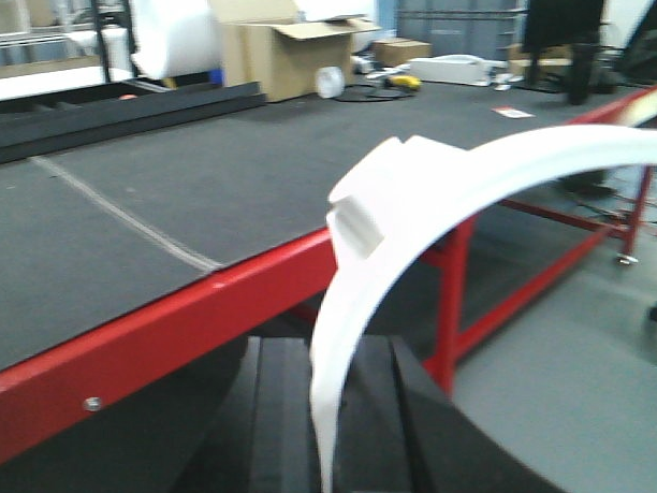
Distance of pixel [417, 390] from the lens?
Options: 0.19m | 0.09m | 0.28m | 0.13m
0.09m
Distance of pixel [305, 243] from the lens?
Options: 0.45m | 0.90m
0.90m
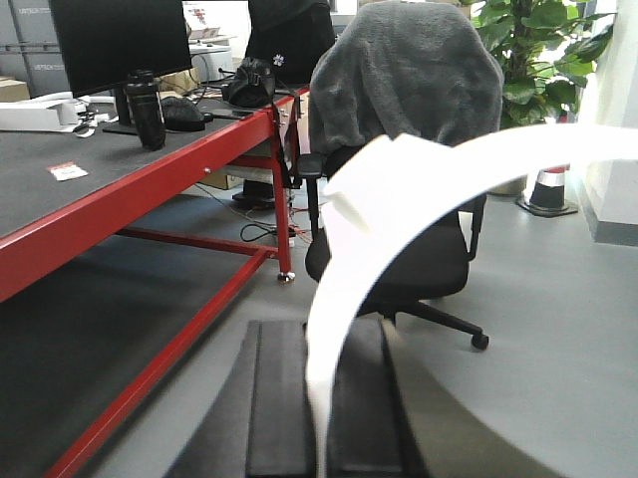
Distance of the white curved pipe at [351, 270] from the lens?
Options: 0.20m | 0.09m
0.09m
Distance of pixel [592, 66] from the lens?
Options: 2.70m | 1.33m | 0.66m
2.70m
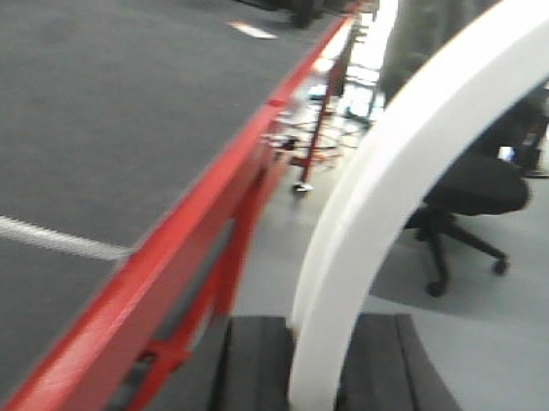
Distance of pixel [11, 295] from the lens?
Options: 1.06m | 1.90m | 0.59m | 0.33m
0.59m
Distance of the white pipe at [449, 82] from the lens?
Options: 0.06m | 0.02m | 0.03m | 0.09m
0.09m
